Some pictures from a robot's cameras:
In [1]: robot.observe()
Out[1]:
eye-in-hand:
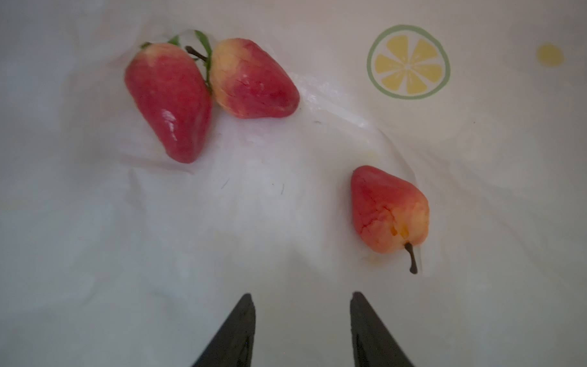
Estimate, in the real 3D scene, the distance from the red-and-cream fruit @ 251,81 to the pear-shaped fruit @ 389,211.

Roughly 13.3cm in a straight line.

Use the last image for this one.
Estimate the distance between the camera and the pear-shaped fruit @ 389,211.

It's 15.4cm away.

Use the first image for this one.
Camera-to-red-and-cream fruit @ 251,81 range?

Close to 15.7cm.

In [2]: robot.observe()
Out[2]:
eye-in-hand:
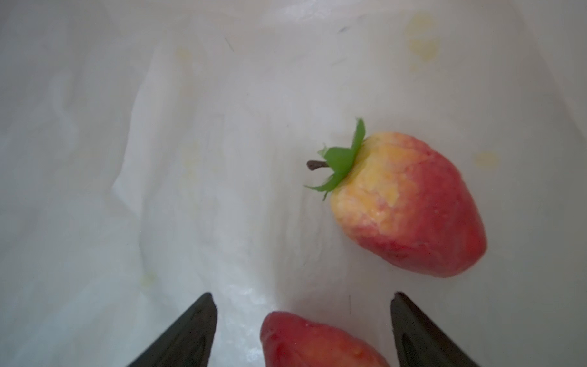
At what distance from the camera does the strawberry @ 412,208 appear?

Roughly 8.5cm.

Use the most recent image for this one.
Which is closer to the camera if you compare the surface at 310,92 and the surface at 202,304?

Closer: the surface at 202,304

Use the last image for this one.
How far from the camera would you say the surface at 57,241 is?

That's 18.5cm.

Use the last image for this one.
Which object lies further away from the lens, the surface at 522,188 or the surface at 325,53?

The surface at 325,53 is the more distant one.

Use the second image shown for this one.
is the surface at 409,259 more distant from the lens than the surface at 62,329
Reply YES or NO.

NO

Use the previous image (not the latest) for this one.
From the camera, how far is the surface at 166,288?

Depth: 13.8cm.

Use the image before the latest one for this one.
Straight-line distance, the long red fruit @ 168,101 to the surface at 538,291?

Approximately 36.2cm.

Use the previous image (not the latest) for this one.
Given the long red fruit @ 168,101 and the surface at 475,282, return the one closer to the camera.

The long red fruit @ 168,101 sits closer.

